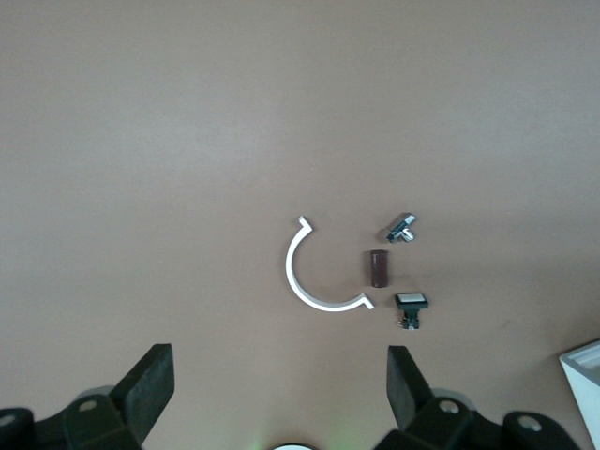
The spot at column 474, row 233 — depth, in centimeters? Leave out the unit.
62.0
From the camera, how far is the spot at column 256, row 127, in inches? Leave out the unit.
23.9
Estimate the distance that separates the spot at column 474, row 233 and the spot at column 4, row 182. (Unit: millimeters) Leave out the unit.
828
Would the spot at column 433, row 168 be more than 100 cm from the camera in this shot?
No.
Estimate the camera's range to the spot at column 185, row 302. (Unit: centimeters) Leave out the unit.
66.0
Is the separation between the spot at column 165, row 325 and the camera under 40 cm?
No.
